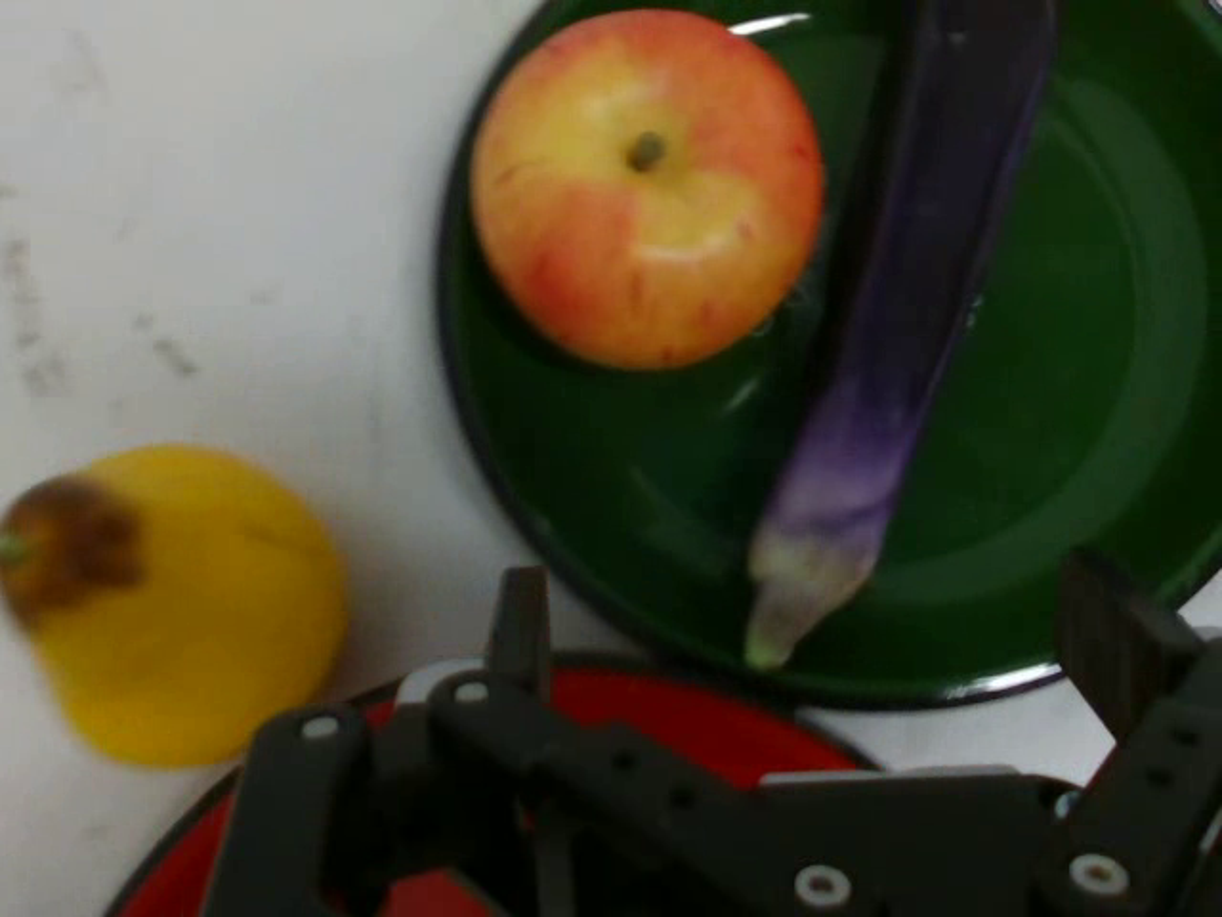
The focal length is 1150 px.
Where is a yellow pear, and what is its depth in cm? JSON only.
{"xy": [184, 602], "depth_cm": 24.3}
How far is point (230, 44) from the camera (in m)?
0.350
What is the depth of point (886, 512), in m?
0.265
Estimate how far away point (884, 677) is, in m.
0.267
